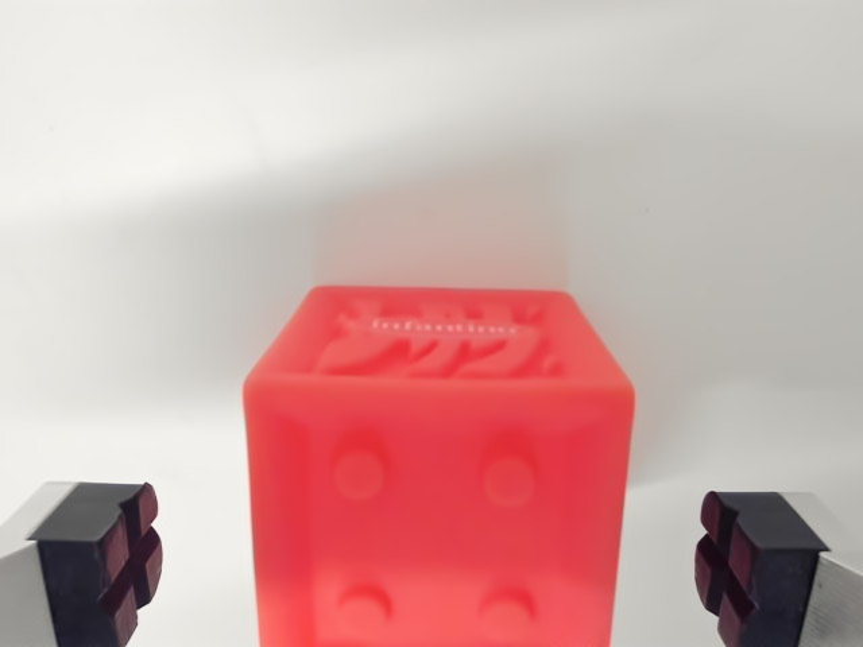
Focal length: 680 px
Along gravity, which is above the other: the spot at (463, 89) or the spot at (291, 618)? The spot at (291, 618) is higher.
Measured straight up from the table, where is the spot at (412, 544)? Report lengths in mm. Its height is 51mm.
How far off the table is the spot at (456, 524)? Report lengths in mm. It's 51mm up.
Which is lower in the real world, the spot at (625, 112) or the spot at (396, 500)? It's the spot at (625, 112).
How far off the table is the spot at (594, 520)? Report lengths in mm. Its height is 50mm.
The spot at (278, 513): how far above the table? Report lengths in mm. Its height is 52mm.
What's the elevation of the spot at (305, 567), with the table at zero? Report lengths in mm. Its height is 52mm.
